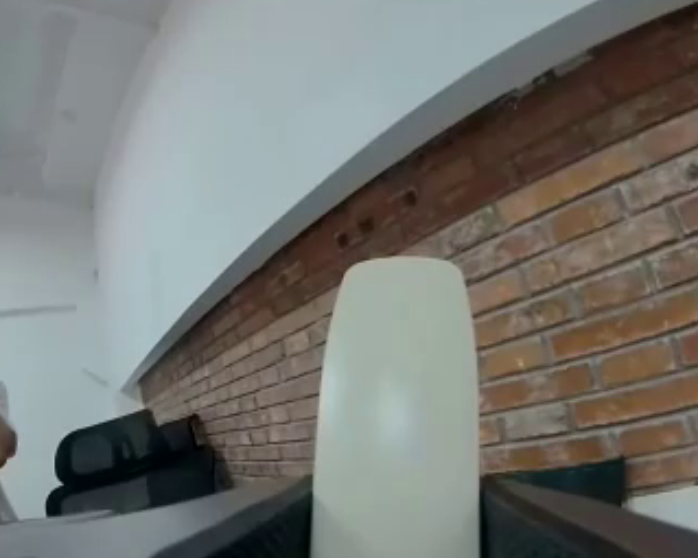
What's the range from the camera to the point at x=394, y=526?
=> roughly 7.2 cm
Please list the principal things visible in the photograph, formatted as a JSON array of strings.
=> ["brick wall", "white upper wall", "smooth cream-coloured object", "black office chair", "dark gripper fingers"]
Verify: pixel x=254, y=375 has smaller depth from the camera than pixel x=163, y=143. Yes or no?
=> yes
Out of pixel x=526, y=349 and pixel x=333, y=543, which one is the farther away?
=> pixel x=526, y=349
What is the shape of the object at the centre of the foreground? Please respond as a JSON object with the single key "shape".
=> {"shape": "elongated, with rounded corners and a slight taper towards the top"}
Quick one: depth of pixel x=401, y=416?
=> roughly 8.7 cm
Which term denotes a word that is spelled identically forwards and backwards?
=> A palindrome
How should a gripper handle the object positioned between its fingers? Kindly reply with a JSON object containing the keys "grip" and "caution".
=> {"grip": "Hold it by its two opposite long sides with even, moderate pressure.", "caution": "The surface appears smooth, so it may slip if held too loosely."}
